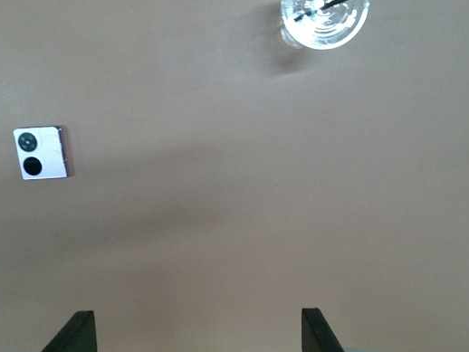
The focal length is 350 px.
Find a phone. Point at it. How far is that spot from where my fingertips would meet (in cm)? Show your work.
Where the fingertips would meet: at (199, 315), depth ≈ 16.4 cm
Phone: at (40, 143), depth ≈ 56.2 cm
Ahead = object depth - fingertip depth = 56.2 - 16.4 = 39.8 cm
Right of the fingertips ≈ -28.3 cm
Down from the fingertips ≈ -13.2 cm
Distance = √(ahead² + right² + down²) = √(39.8² + (-28.3)² + (-13.2)²) = 50.6 cm
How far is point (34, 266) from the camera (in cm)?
64.0
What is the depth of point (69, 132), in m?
0.575
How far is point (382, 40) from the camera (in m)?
0.529
